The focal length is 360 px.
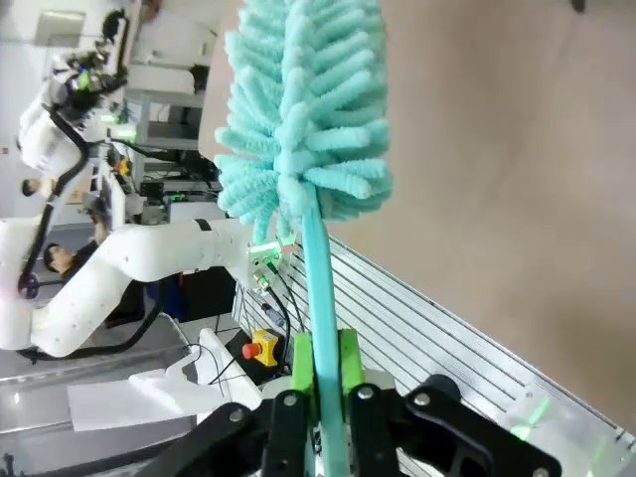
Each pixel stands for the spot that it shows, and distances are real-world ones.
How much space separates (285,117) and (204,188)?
2.33m

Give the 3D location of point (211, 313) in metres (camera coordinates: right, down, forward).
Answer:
(-0.724, 0.458, 2.313)

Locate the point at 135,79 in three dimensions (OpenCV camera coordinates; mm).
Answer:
(-1539, -1390, 2521)

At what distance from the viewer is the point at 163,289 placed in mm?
2156

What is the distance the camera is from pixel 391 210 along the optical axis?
18.42 inches

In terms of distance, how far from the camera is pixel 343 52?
5.06 inches

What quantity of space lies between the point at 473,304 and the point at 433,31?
1.120 ft

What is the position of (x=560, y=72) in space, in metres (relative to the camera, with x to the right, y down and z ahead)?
(0.249, -0.179, 0.279)

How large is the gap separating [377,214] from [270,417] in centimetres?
41.0

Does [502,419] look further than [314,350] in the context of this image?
Yes

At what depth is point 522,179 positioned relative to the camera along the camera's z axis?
33.3 cm

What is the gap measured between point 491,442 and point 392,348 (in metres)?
0.62

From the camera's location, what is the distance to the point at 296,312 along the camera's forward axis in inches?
32.94

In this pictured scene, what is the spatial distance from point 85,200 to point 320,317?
2.83 metres

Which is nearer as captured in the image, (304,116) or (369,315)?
(304,116)

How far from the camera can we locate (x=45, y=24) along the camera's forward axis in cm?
339.0

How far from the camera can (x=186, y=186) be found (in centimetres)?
220.5

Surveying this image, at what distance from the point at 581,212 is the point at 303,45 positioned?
1.037 feet

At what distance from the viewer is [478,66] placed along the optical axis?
348 millimetres

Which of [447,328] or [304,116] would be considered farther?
[447,328]

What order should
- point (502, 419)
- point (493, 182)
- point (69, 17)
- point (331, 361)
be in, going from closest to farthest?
point (331, 361) < point (493, 182) < point (502, 419) < point (69, 17)

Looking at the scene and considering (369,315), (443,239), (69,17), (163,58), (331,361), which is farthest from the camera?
(69,17)

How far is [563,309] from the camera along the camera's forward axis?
0.31 m
